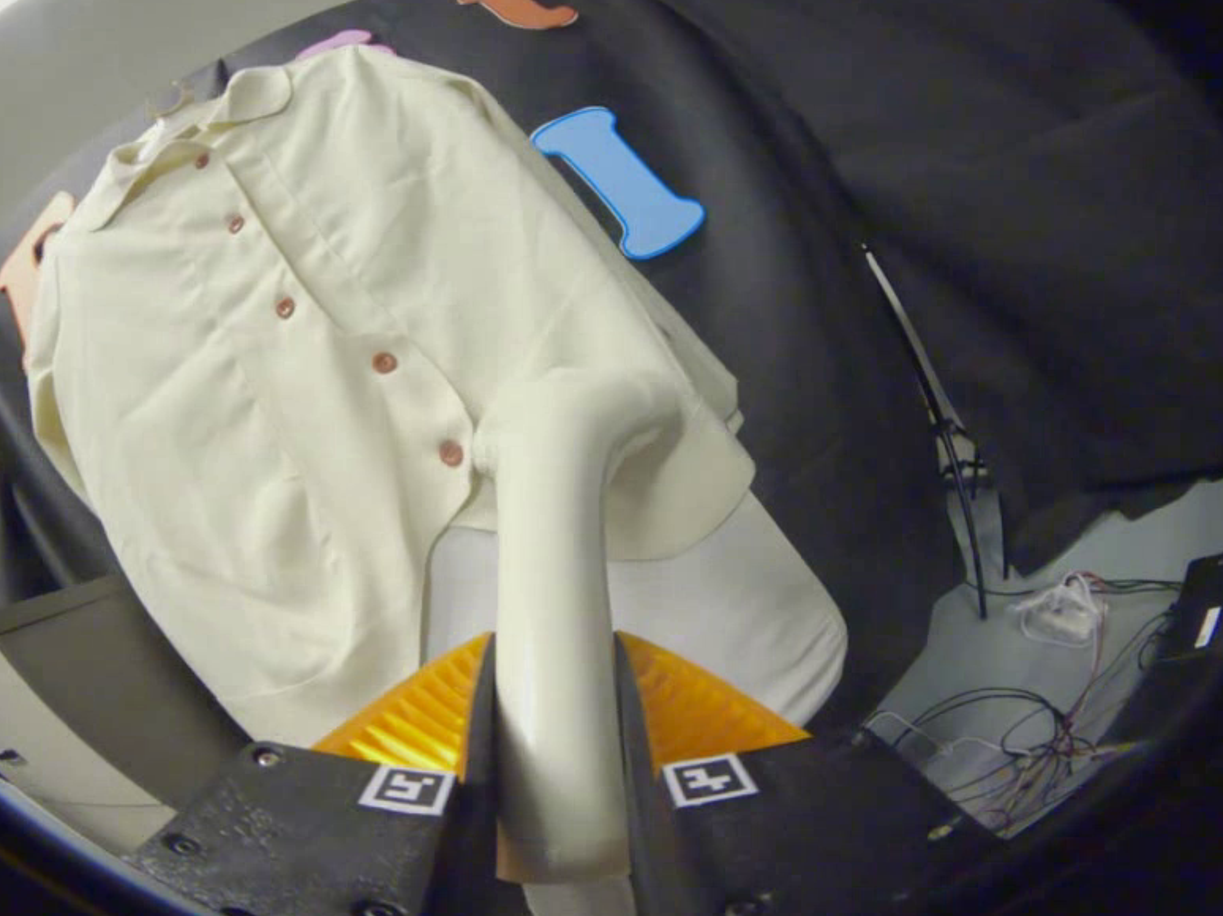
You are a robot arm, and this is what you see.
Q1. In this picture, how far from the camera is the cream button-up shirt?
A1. 288 millimeters

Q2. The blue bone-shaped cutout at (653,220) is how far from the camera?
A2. 705 millimeters

